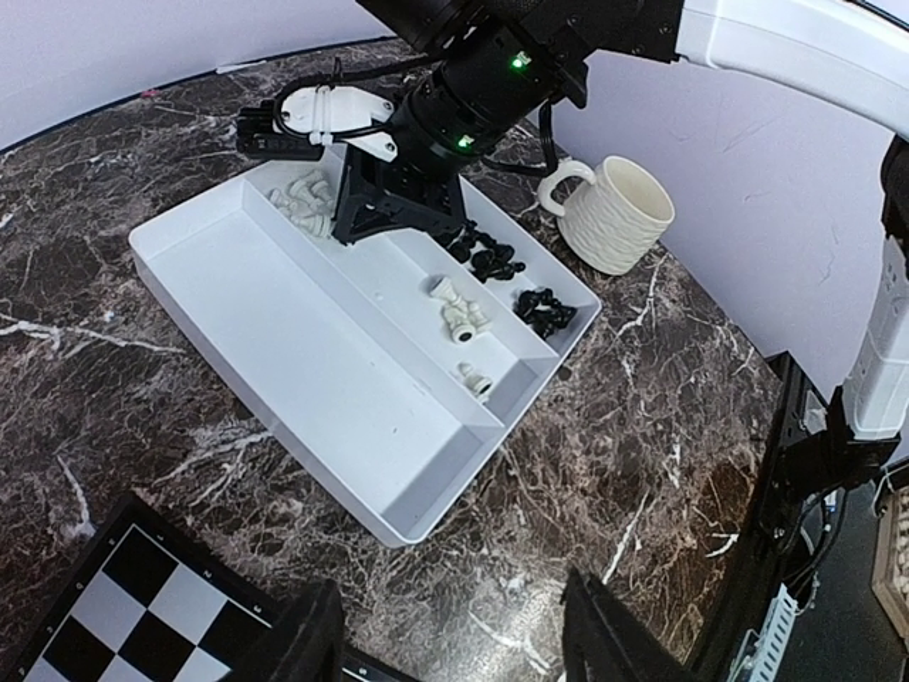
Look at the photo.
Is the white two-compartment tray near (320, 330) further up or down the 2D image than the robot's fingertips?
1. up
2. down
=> 1.
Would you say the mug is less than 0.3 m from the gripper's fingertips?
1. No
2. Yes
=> 1.
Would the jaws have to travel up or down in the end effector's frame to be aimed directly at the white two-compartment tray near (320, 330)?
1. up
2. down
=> 2.
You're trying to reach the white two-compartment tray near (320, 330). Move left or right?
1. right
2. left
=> 2.
